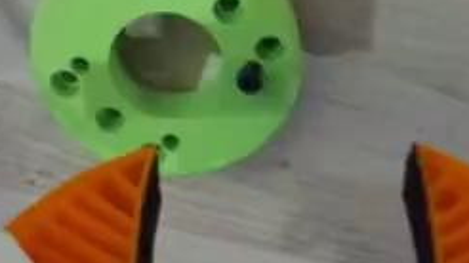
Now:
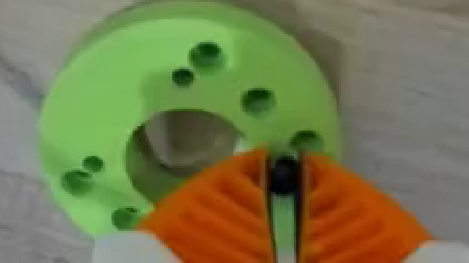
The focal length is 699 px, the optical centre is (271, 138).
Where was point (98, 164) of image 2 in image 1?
[83, 67]
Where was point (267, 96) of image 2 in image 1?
[236, 3]
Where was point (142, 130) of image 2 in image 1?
[124, 33]
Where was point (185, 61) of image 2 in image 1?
out of view
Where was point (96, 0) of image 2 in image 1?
out of view
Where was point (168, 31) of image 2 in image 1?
out of view
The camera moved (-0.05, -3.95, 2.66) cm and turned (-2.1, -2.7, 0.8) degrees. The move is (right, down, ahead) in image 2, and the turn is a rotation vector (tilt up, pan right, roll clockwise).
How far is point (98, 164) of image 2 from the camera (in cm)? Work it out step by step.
Same point in image 1: (83, 67)
Lens distortion: small
With the camera's turn undone = (83, 67) rotated by (2.1, 2.7, -0.8) degrees = (116, 44)
Shift in y = 44 - 164 = -120 px
Pixels from centre = 44 - 138 = -94 px
Depth = (focal length · move down - pixels from centre · move ahead) / shift = (699 · (-3.95) - (-94) · 2.66) / (-120) = (-2761.05 - (-250.04)) / (-120) = -2511.01 / (-120) = 20.9 cm
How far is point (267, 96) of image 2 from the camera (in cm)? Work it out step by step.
Same point in image 1: (236, 3)
Lens distortion: small
With the camera's turn undone = (236, 3) rotated by (2.1, 2.7, -0.8) degrees = (267, -23)
Shift in y = -23 - 96 = -119 px
Pixels from centre = -23 - 138 = -161 px
Depth = (focal length · move down - pixels from centre · move ahead) / shift = (699 · (-3.95) - (-161) · 2.66) / (-119) = (-2761.05 - (-428.26)) / (-119) = -2332.79 / (-119) = 19.6 cm
